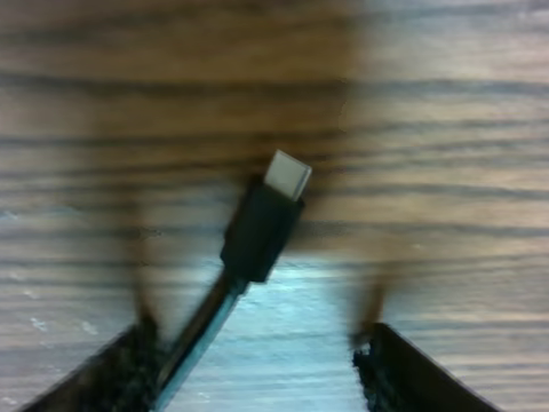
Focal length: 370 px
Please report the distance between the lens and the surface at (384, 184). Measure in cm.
8.2 centimetres
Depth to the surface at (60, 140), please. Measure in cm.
7.5 centimetres
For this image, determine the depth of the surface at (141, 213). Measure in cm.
8.3 centimetres
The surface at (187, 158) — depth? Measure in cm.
7.8 centimetres
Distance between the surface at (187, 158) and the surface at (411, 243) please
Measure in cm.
5.6 centimetres
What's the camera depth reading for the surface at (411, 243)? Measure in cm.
9.0 centimetres
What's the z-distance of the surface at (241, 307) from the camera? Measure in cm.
9.7 centimetres
